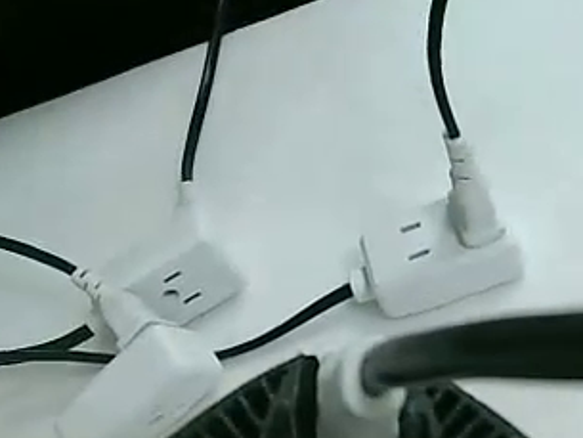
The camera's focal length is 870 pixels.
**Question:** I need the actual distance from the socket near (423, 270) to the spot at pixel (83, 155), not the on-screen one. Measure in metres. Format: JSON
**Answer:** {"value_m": 0.195}

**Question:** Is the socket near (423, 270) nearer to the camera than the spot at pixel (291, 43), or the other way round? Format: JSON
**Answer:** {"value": "socket near (423, 270)"}

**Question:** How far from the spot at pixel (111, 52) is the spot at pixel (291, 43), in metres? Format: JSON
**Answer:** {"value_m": 0.113}

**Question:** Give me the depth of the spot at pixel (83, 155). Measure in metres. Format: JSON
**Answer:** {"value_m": 0.404}

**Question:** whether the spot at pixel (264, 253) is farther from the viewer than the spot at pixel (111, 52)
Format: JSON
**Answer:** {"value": false}

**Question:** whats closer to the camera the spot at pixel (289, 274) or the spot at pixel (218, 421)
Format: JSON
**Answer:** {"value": "spot at pixel (218, 421)"}

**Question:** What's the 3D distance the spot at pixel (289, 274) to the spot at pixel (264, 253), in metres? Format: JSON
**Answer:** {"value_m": 0.016}

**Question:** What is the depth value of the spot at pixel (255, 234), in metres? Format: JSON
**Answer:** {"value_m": 0.335}

